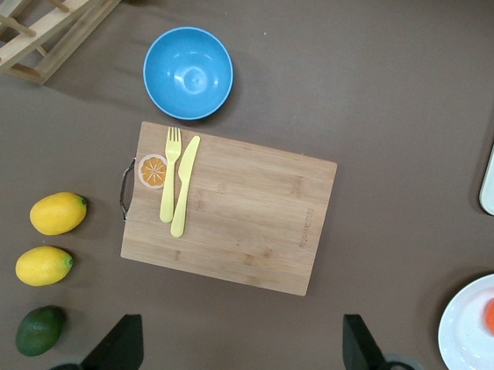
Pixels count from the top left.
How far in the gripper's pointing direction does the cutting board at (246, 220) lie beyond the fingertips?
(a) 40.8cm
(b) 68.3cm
(a) 40.8cm
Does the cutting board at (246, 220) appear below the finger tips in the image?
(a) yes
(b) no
(b) no
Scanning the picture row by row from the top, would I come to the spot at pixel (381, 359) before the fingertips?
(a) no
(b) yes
(a) no
